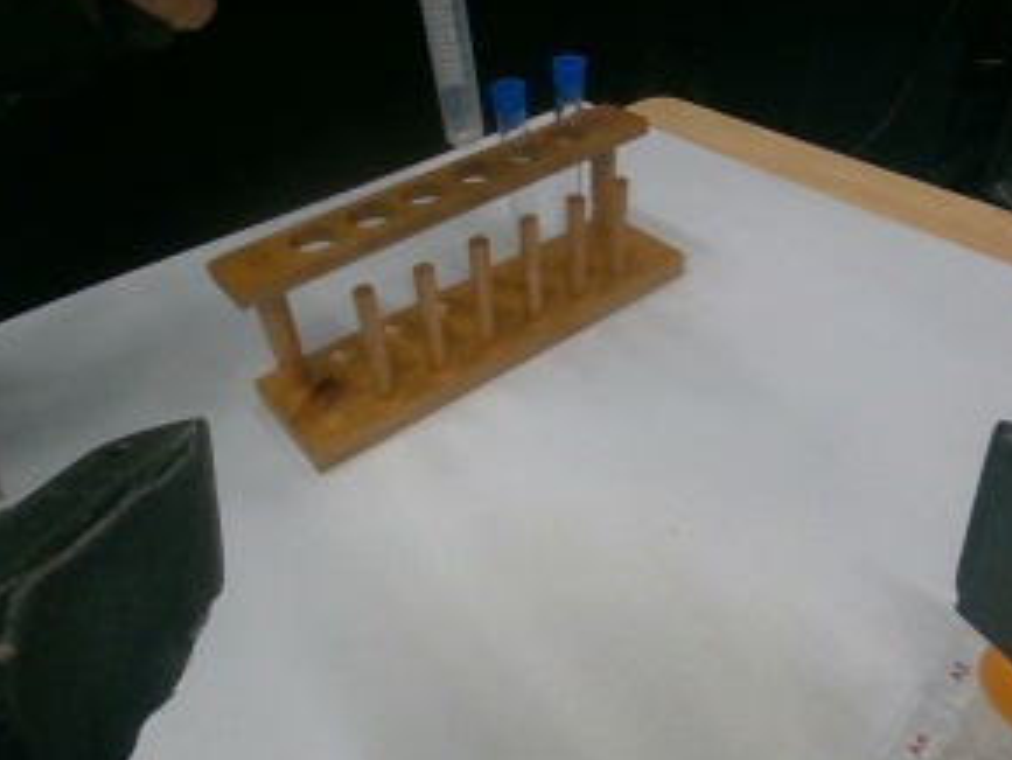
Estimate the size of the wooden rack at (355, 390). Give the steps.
Real size ≈ 19.5 cm
Edges: (279, 360), (625, 218)
Apparent size = √((625 − 279)² + (360 − 218)²) = 374 px
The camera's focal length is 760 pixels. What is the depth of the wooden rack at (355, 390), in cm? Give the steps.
Distance = focal length × real size ÷ apparent size = 760 × 19.5 ÷ 374 = 39.6 cm
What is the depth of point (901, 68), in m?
1.399
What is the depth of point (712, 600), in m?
0.284
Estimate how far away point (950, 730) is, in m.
0.241
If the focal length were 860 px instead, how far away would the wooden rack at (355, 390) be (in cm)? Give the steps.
Distance = focal length × real size ÷ apparent size = 860 × 19.5 ÷ 374 = 44.8 cm
